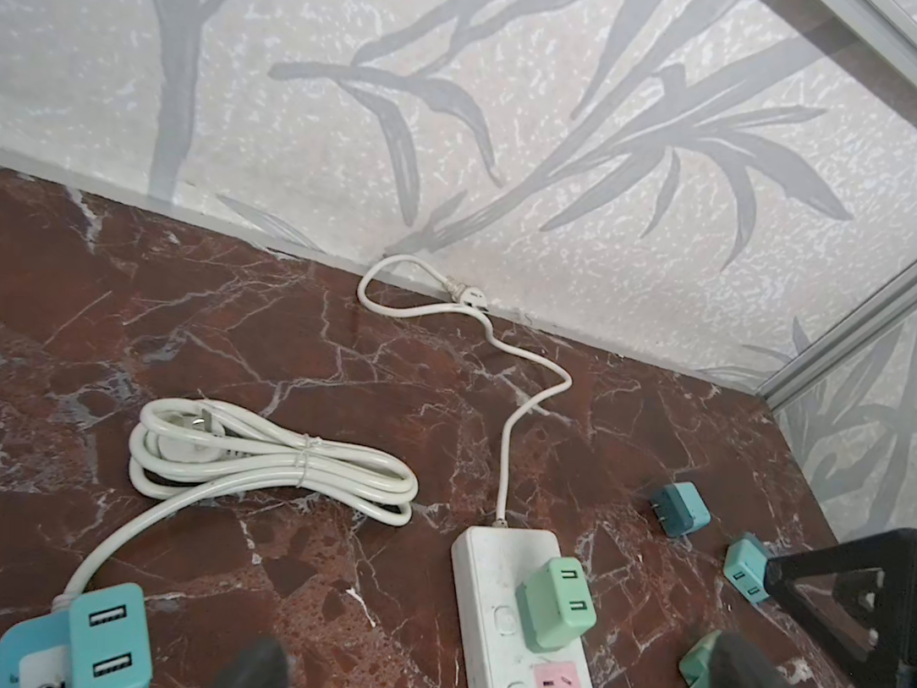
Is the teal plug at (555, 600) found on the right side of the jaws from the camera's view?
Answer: Yes
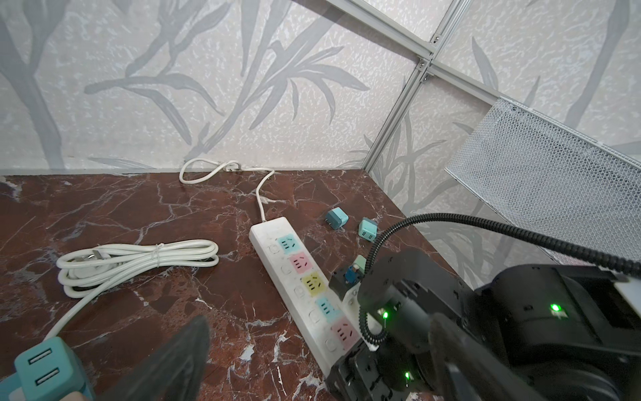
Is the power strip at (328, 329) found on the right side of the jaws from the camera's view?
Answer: Yes
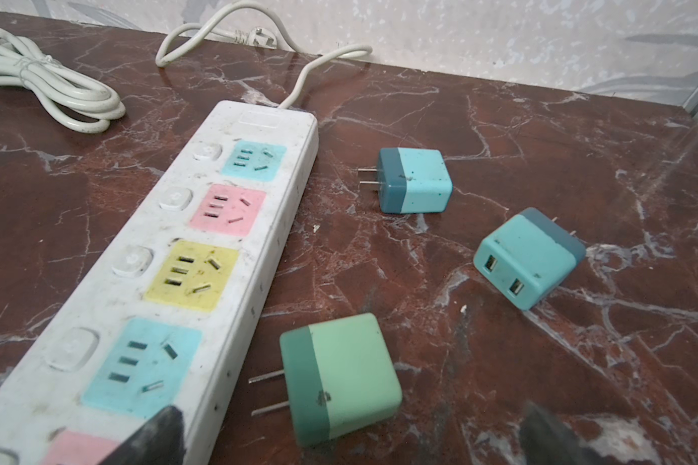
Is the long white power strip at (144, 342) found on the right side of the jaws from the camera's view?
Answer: No
